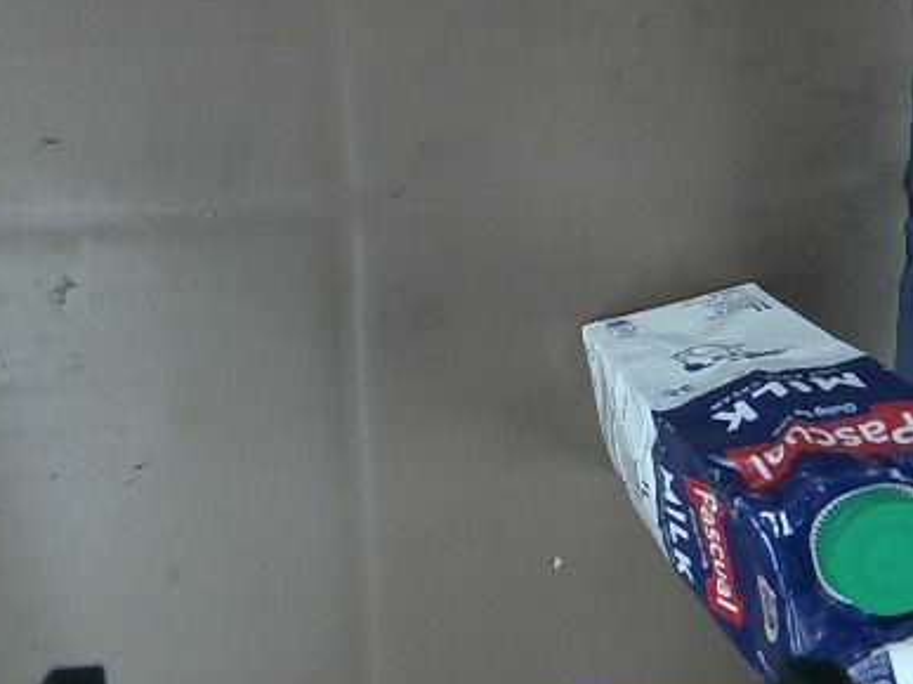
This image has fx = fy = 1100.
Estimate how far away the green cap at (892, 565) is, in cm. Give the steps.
Actual size ~ 3.3 cm
Opposite edges: (892, 487), (892, 614)
Apparent size = 614 - 487 = 127 px
Depth = focal length * actual size / apparent size = 1100 * 3.3 / 127 = 28.6 cm
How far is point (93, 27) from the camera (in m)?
0.44
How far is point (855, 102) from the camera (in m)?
0.45
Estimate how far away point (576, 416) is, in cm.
47.2
